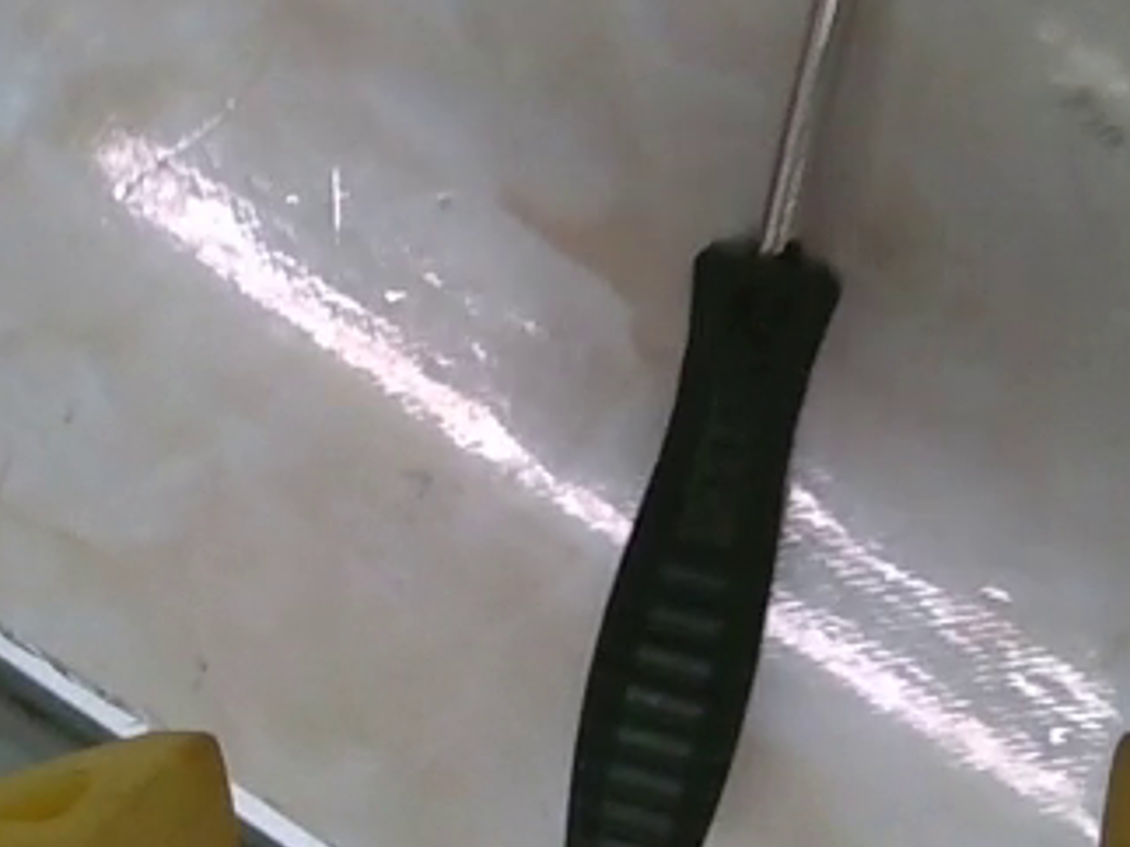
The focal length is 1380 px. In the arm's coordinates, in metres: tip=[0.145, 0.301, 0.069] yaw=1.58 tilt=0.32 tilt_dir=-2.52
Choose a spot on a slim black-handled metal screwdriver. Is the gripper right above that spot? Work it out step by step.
Slim black-handled metal screwdriver: at (704, 561)
Where the gripper would land: (759, 521)
Offset right in the image ≈ -0.005 m
Offset up in the image ≈ -0.005 m
Image right, in the arm's axes = (cos(yaw), sin(yaw)) = (cos(1.58), sin(1.58)) = (-0.009, 1.000)
Image up, in the arm's axes = (-sin(yaw), cos(yaw)) = (-1.000, -0.009)
Move = offset right × image right + offset up × image up = -0.005 × (-0.009, 1.000) + (-0.005) × (-1.000, -0.009) = (0.005, -0.005) m
New position = tip + move = (0.145, 0.301) + (0.005, -0.005) = (0.150, 0.296) m
Length of the move = √(0.005² + (-0.005)²) = 0.007 m
Lined up (within 0.02 m)? 0.007 < 0.02, so yes
